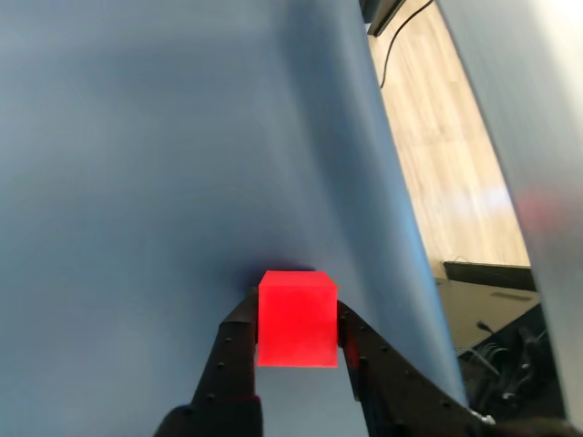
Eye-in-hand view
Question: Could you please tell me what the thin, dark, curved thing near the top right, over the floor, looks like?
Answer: It looks like a black cable.

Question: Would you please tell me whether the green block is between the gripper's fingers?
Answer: The block there is red, not green.

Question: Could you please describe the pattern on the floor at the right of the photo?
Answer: The floor has a light wood-grain pattern.

Question: I need the depth offset of the surface at 46,407 relative to the surface at 198,413, please.
Answer: 5.0 centimeters

Question: Which of these two is further from the camera: the red cube near 296,319, the surface at 277,14?
Answer: the surface at 277,14

Question: So how far away from us is the surface at 298,136 in this picture?
Answer: 14.3 centimeters

Question: Not the pixel distance, the real one: how far is the surface at 277,14 from the surface at 122,75?
Answer: 9.8 centimeters

